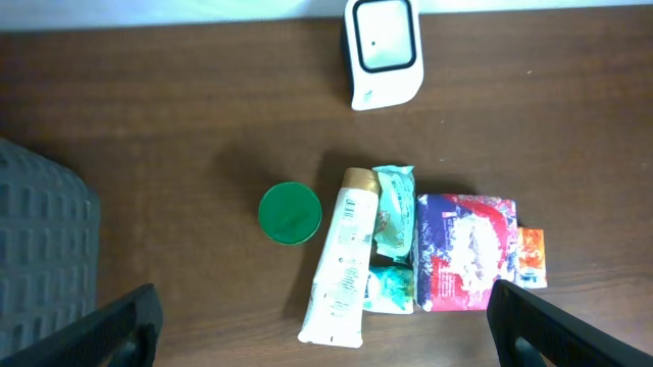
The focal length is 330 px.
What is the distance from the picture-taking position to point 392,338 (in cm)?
41.9

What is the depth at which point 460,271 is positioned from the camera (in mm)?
376

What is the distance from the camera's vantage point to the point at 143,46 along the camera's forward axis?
443mm

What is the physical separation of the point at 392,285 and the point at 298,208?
0.156 metres

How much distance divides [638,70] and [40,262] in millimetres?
811

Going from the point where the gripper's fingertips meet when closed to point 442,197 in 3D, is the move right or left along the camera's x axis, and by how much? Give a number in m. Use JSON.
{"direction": "right", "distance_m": 0.139}

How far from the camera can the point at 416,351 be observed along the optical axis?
41.9cm

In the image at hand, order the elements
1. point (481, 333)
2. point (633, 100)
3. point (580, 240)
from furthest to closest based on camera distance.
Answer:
point (633, 100)
point (580, 240)
point (481, 333)

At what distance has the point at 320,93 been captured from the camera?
18.00 inches

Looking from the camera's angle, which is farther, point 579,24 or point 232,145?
point 579,24

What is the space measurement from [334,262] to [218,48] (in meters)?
0.326

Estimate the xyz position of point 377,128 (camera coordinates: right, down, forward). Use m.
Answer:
(0.068, -0.076, 0.458)

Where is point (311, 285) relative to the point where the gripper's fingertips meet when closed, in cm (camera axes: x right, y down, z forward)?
(-1.9, 9.5, 32.4)

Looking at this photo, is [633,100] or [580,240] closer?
[580,240]

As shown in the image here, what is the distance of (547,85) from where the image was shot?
1.616 ft

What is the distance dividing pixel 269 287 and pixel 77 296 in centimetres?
20.7

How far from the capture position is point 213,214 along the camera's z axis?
42.1 cm

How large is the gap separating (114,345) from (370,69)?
382mm

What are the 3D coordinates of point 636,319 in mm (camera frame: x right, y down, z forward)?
(425, 187, 453)

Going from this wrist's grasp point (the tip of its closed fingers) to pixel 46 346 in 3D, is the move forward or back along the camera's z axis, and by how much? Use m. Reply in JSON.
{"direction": "back", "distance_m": 0.034}

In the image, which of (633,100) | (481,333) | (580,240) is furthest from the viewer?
(633,100)

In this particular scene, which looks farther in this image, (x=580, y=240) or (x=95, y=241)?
(x=580, y=240)

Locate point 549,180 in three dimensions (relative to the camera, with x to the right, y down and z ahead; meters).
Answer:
(0.317, -0.005, 0.471)

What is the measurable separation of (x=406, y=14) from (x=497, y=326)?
392 mm

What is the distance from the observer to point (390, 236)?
390 mm

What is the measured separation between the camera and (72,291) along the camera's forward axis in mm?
343

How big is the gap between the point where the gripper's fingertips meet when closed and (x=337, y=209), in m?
0.306
